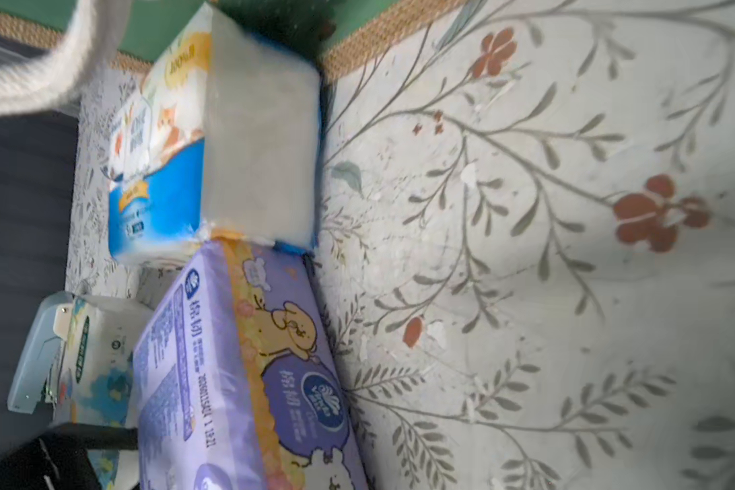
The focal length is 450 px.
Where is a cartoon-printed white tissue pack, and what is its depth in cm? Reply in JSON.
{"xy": [213, 145], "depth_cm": 18.3}
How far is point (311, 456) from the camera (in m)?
0.16
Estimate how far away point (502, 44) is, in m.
0.15
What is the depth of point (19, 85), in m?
0.13
